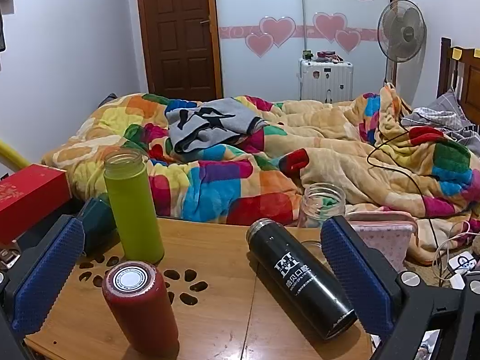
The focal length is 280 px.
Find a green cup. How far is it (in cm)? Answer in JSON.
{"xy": [134, 207], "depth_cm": 37.5}
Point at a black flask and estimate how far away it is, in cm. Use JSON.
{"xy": [300, 277], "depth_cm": 30.0}
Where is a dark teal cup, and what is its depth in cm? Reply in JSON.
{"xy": [98, 218], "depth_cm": 44.3}
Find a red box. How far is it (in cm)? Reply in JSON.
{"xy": [29, 198], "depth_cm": 62.6}
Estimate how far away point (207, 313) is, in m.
0.32
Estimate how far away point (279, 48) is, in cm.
215.6
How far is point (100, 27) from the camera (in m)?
2.31
